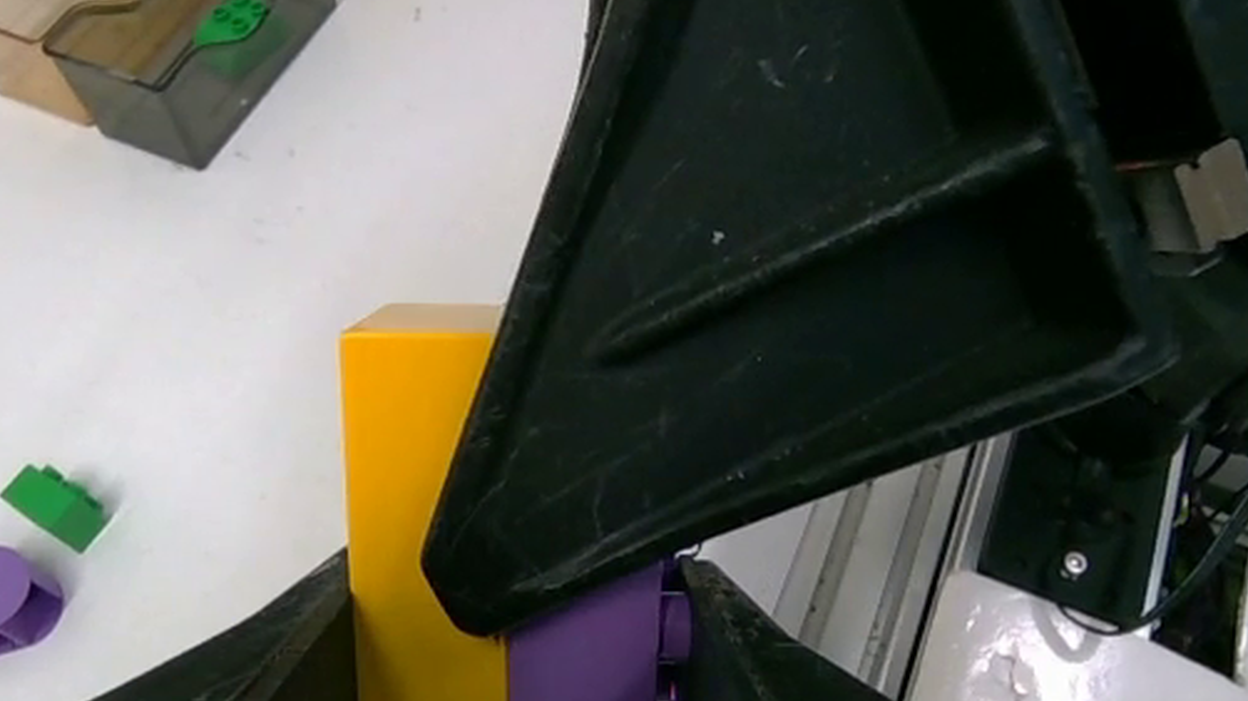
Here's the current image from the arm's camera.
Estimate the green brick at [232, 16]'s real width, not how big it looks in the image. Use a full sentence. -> The green brick at [232, 16] measures 3.8 cm across.
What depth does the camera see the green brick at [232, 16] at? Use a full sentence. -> The camera is separated from the green brick at [232, 16] by 55.5 cm.
